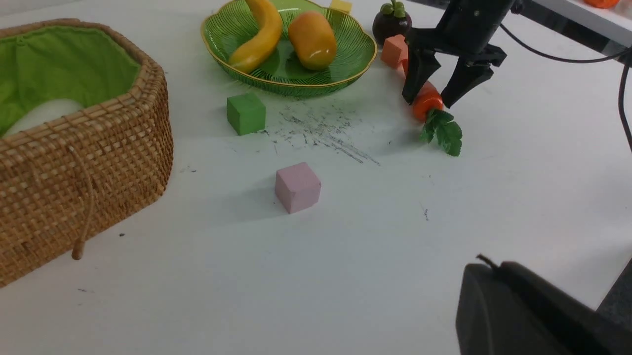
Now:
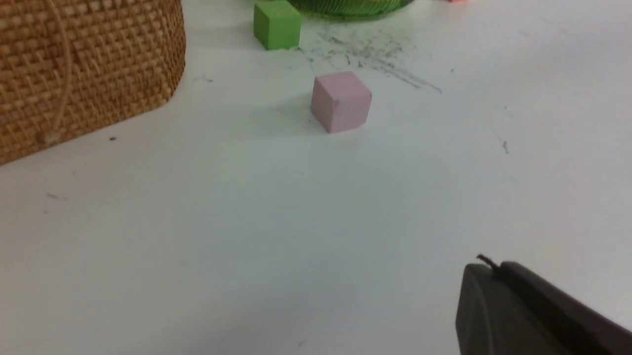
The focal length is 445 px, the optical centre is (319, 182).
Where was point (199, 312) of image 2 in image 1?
out of view
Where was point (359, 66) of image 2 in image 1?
[314, 144]
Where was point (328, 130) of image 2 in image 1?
[288, 211]
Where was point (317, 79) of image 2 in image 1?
[278, 171]
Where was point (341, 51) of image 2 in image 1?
[299, 130]
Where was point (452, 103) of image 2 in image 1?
[388, 176]
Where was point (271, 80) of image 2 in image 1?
[243, 165]
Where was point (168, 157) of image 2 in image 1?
[165, 248]
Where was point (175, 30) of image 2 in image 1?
[165, 144]
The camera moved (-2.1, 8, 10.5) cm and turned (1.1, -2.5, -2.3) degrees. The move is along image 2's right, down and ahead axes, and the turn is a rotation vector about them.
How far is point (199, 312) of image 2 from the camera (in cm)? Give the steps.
Same point in image 1: out of view, so can't triangulate
Estimated depth ≈ 23.1 cm
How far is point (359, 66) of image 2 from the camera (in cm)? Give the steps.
Same point in image 1: (314, 144)
Lens distortion: small
With the camera's turn undone = (314, 144) rotated by (-1.1, 2.5, 2.3) degrees = (335, 153)
Parallax in y = 153 - 66 = 87 px
Pixels from centre = 153 - 182 = -29 px
Depth = (focal length × move down - pixels from centre × move ahead) / parallax = (445 × 8 - (-29) × 10.5) / 87 = (3560 - (-304.5)) / 87 = 3864.5 / 87 = 44.4 cm
